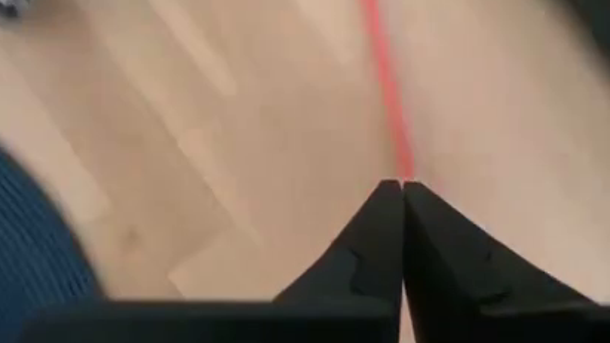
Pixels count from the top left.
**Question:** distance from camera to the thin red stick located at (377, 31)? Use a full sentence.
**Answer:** Seen from the camera, the thin red stick located at (377, 31) lies at a depth of 24.3cm.

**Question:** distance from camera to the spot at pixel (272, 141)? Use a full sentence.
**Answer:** Seen from the camera, the spot at pixel (272, 141) lies at a depth of 25.5cm.

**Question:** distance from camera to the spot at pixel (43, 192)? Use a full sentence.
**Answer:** Seen from the camera, the spot at pixel (43, 192) lies at a depth of 27.8cm.

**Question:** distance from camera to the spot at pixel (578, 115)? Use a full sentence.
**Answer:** Seen from the camera, the spot at pixel (578, 115) lies at a depth of 22.7cm.

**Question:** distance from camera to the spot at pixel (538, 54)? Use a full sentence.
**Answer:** Seen from the camera, the spot at pixel (538, 54) lies at a depth of 22.9cm.

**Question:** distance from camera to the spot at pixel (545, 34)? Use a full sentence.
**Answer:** Seen from the camera, the spot at pixel (545, 34) lies at a depth of 22.8cm.

